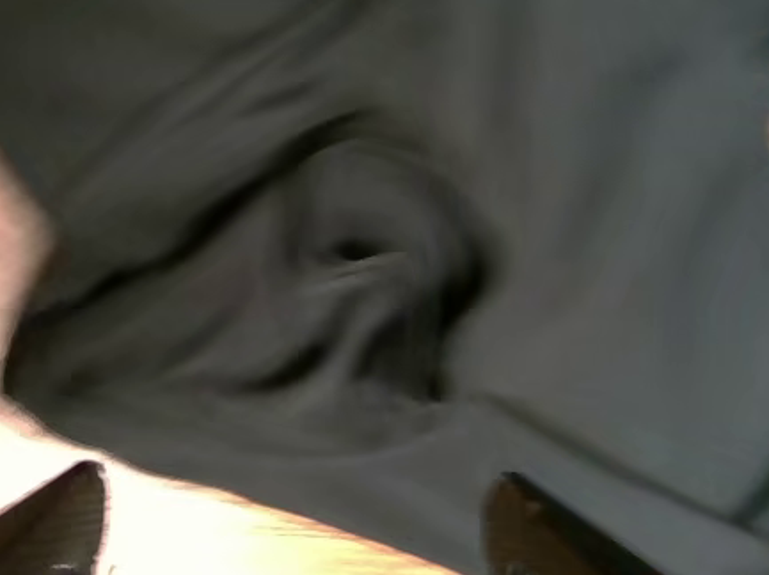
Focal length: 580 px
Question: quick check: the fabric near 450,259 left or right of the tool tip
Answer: right

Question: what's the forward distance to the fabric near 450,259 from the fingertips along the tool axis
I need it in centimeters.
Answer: roughly 17.4 cm

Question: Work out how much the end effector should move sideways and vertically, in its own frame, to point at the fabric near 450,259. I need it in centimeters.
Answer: right 6.9 cm, then down 3.3 cm

